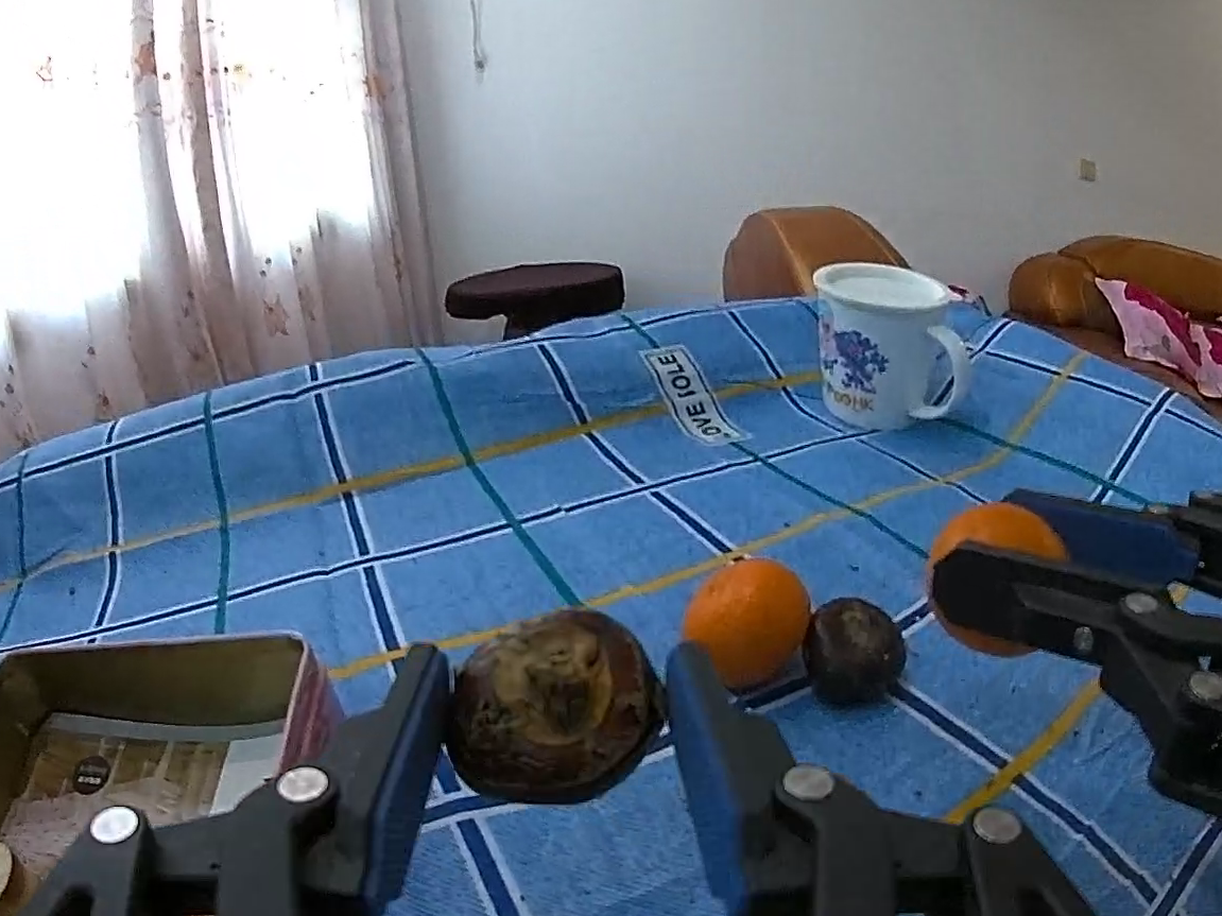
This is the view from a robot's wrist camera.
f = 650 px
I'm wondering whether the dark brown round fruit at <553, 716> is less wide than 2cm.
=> No
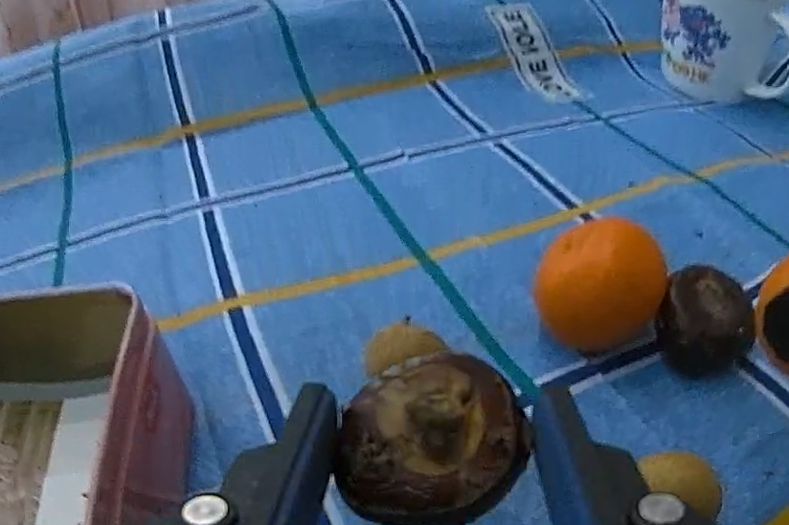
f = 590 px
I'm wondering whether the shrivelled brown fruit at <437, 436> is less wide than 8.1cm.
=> Yes
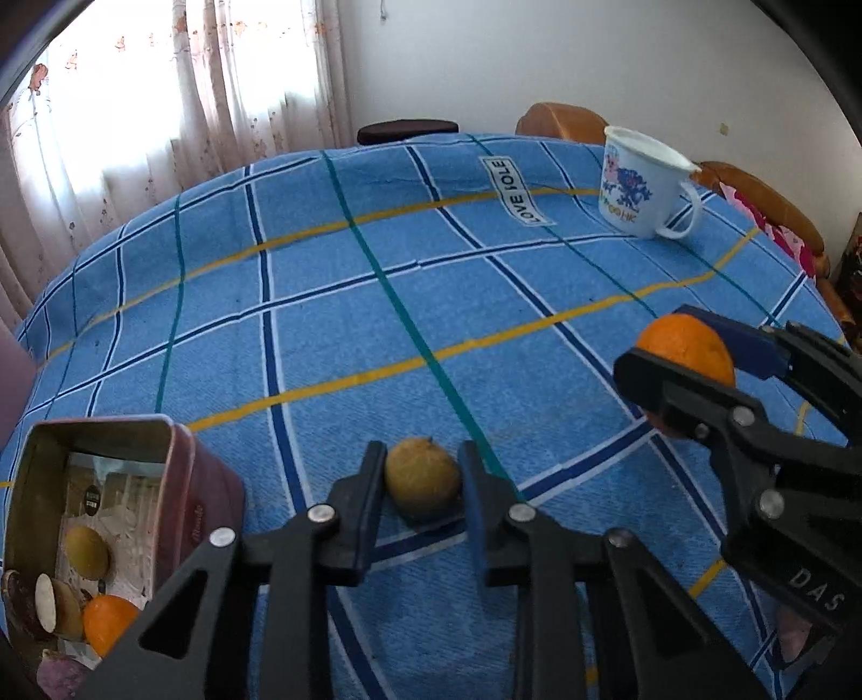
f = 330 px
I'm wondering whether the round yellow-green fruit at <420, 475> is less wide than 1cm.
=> No
